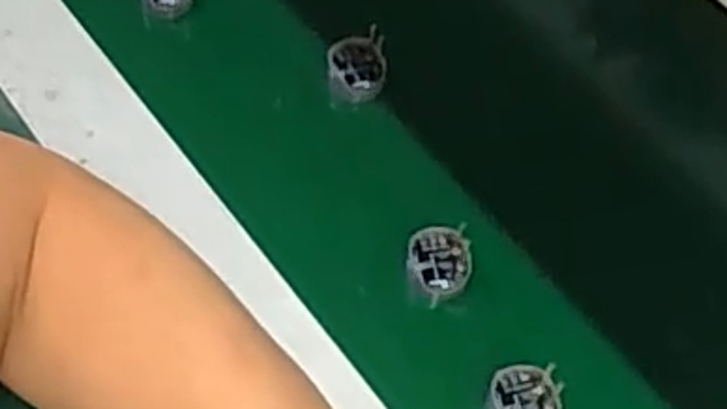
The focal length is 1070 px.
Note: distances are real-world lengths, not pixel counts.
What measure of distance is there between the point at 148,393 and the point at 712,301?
0.56 m

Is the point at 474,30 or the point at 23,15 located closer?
the point at 23,15

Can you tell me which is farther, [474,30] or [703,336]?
[474,30]

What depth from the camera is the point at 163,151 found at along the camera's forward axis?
46.8cm

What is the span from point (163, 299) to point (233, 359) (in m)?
0.03

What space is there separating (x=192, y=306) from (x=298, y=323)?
7.6 cm

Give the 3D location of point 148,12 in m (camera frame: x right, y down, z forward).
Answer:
(-0.106, -0.094, 0.525)

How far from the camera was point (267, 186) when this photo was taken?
0.48 metres

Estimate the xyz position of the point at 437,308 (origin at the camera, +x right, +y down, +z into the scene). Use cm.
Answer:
(3.1, 4.4, 45.6)

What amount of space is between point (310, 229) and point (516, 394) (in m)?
0.12

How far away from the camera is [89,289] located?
13.73 inches

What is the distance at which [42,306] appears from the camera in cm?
35.3

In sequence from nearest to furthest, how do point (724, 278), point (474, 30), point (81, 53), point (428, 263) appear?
point (428, 263)
point (81, 53)
point (724, 278)
point (474, 30)

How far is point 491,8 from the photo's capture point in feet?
3.58

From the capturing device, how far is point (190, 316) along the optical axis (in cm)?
35.1

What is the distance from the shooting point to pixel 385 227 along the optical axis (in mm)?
467

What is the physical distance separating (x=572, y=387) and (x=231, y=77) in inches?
8.31

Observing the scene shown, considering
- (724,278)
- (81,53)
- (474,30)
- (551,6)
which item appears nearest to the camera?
(81,53)

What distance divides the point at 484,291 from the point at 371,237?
0.05 m

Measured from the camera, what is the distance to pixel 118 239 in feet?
1.18

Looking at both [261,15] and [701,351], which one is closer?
[261,15]

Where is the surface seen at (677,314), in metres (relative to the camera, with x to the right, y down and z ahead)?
(0.234, 0.083, 0.816)

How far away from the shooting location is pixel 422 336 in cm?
45.5
